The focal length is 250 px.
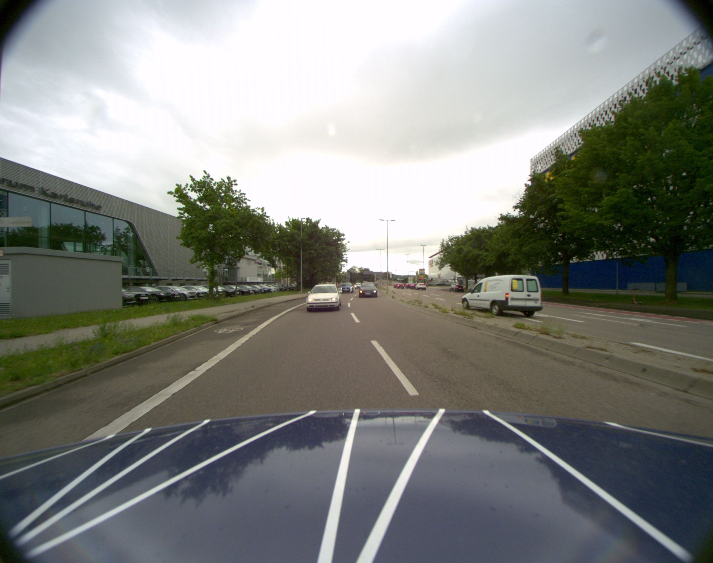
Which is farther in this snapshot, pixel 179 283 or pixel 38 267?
pixel 179 283

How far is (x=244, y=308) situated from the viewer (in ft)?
51.2

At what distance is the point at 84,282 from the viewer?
1144 centimetres

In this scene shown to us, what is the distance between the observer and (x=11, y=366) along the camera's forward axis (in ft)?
15.8

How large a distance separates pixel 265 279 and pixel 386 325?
61924 millimetres

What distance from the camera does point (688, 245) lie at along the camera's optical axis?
17672 mm

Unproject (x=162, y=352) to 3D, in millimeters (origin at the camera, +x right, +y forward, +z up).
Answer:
(-5030, 6457, -1746)

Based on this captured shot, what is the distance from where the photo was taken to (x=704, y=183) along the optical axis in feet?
44.2

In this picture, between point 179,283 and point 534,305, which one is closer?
point 534,305

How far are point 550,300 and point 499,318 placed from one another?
1992 mm

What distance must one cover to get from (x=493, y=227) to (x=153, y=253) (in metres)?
55.5

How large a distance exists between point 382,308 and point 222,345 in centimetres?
940

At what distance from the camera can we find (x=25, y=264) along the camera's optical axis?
9540 mm

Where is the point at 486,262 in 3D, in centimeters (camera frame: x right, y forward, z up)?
(2168, 4220, 366)

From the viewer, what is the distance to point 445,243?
59.4m

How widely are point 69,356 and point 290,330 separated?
5156 mm

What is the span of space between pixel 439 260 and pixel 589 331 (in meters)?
55.7

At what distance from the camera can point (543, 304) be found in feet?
29.9

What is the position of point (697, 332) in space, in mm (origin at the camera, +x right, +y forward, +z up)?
(11648, 8594, -1644)

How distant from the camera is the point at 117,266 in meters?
12.9

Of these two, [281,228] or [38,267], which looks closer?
[38,267]

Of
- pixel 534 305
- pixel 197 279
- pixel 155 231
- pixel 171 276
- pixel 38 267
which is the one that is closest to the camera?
pixel 534 305

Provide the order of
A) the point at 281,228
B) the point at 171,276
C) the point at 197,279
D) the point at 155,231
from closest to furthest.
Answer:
the point at 281,228, the point at 155,231, the point at 171,276, the point at 197,279
